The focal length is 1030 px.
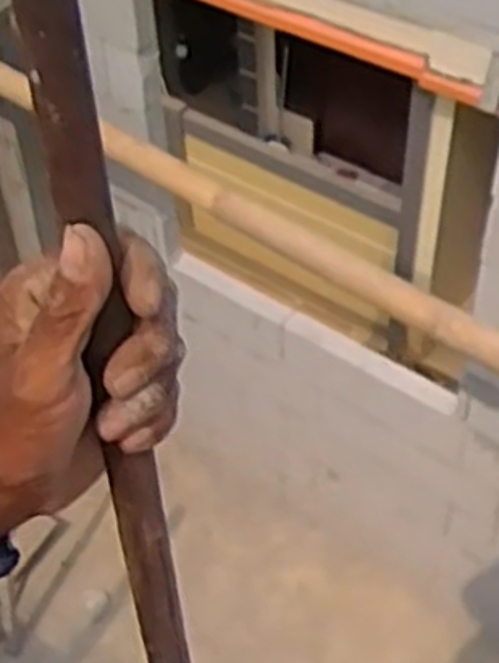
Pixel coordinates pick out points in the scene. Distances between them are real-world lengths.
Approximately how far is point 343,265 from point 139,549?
1.840 m

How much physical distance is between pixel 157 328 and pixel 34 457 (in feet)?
0.221

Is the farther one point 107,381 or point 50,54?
point 107,381

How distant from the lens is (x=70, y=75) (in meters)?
0.337

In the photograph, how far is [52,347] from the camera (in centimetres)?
37.5

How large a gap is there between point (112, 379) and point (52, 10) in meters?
0.148

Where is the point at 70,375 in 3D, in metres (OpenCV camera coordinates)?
(-0.067, 0.016, 0.381)

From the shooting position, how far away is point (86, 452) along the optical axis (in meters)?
0.425

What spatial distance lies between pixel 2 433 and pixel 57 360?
3.6 cm

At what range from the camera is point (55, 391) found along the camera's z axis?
0.381 metres

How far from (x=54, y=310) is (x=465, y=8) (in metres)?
1.882

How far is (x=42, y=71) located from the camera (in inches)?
13.27

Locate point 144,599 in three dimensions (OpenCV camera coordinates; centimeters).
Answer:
(-5.0, 12.5, 49.3)

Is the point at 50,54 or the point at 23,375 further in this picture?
the point at 23,375

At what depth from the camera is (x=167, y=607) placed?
1.635ft

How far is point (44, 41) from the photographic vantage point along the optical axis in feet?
1.080

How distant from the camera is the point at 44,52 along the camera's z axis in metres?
0.332

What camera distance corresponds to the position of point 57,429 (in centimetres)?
38.9

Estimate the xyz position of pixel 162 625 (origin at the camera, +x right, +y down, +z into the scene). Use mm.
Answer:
(-42, 140, 505)

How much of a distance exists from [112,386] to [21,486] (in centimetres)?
5.2
